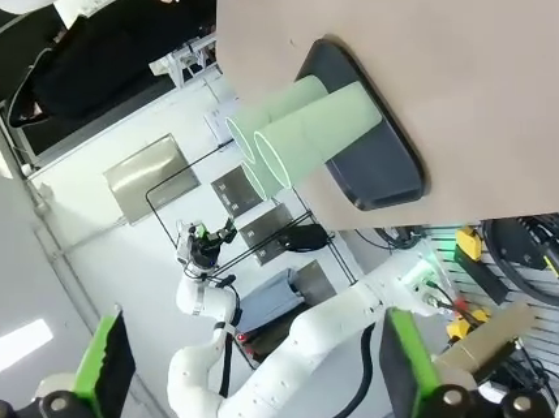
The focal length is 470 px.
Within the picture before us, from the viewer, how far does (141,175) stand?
4484mm

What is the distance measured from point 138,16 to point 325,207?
177.7cm

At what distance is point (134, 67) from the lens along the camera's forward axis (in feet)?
8.197

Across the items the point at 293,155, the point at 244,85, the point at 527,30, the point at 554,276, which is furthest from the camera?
the point at 244,85

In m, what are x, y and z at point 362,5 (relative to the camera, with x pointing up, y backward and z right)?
(0.230, -0.499, 0.098)

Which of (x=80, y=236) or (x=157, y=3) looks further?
(x=80, y=236)

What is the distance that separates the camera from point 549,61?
30.9 cm

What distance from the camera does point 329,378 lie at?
4348 millimetres

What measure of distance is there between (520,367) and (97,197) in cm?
421.4

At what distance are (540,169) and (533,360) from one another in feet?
2.167

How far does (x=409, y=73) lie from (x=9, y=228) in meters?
3.644

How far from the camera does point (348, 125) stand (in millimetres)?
591

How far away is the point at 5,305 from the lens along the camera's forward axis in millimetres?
2672

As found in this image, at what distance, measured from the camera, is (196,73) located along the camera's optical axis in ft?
14.630

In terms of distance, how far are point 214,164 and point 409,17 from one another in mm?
4209

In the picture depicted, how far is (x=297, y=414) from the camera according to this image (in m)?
4.255

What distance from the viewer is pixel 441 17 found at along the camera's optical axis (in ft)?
1.294

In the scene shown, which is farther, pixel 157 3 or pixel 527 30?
pixel 157 3

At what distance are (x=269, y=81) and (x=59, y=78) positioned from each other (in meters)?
1.848

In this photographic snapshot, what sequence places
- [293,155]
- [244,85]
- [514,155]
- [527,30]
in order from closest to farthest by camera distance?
1. [527,30]
2. [514,155]
3. [293,155]
4. [244,85]

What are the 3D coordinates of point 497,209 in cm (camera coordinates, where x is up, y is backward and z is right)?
(-0.1, -49.2, 24.4)

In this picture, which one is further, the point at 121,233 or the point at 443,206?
the point at 121,233

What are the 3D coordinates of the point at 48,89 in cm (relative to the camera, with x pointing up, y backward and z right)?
(66.3, -234.9, -127.5)
